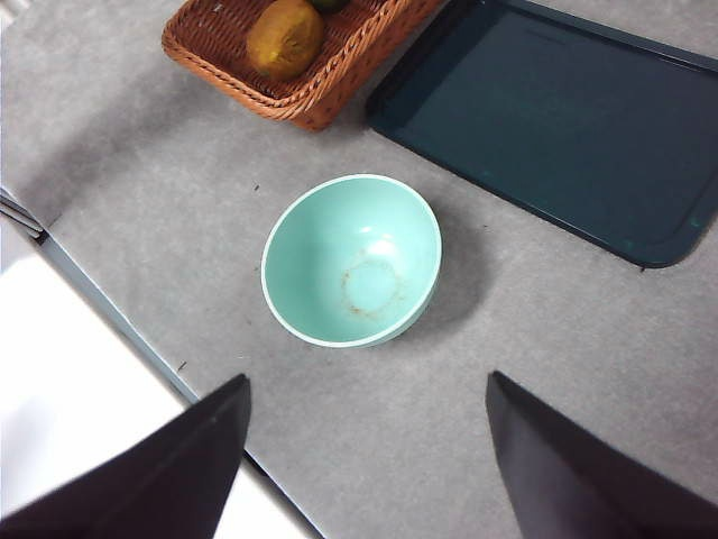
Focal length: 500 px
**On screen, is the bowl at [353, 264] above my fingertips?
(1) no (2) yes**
2

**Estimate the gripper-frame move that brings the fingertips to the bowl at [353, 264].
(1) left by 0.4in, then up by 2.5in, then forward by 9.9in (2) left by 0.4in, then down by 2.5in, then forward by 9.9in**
2

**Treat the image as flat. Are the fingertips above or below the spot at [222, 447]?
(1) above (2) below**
1

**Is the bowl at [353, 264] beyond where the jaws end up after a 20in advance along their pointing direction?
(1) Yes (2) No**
2

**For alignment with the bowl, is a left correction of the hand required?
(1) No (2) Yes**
2

